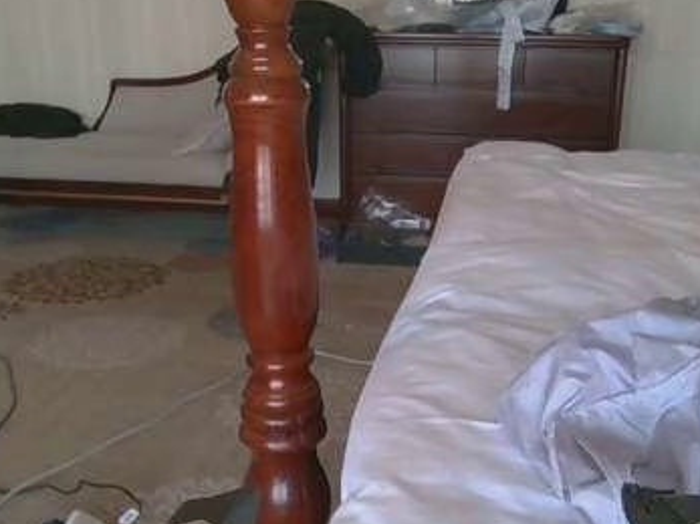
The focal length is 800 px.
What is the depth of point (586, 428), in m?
0.488
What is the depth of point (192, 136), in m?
3.397
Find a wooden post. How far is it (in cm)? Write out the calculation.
Pixel: (273, 222)
Edge pixels: (231, 195), (309, 192)
Size in pixels = sqrt((309 - 231)**2 + (195 - 192)**2) = 78 px
Actual size ~ 8.2 cm
Distance = focal length * actual size / size in pixels = 800 * 8.2 / 78 = 84.1 cm
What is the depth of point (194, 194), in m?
3.279
